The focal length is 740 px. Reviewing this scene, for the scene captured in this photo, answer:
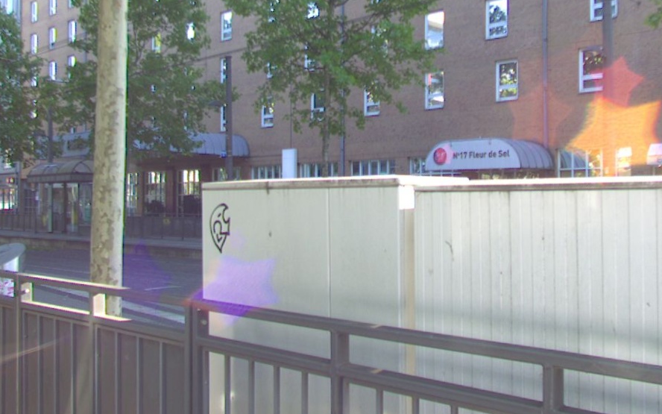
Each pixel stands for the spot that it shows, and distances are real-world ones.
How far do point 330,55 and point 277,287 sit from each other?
7.09m

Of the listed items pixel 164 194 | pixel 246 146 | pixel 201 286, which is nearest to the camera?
pixel 201 286

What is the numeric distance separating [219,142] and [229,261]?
5843mm

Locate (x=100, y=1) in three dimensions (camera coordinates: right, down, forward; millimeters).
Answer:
(-1318, -1137, 4223)

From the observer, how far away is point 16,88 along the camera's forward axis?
4003 cm

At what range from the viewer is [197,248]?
9.91 feet

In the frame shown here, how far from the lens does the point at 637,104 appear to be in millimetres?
28212

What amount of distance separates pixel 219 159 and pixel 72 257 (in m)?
5.62

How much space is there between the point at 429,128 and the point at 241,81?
14340 millimetres

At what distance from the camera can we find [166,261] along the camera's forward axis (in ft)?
72.8

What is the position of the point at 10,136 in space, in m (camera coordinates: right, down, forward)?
(-15.71, -3.38, 36.34)

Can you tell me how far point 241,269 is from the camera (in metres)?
18.9

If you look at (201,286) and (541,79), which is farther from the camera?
(541,79)

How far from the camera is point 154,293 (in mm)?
13556

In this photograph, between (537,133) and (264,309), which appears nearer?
(264,309)

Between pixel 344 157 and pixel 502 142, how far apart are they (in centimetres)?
1132

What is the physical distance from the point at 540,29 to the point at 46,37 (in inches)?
1797

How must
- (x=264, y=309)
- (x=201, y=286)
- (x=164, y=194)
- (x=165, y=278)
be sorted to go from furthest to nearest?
(x=164, y=194) > (x=165, y=278) > (x=201, y=286) > (x=264, y=309)

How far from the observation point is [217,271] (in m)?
18.3

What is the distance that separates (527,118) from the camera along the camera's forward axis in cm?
3142

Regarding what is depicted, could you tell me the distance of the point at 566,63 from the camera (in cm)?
3017

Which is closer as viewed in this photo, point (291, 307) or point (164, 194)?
point (291, 307)

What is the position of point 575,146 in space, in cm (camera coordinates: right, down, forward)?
(991, -238, 2997)
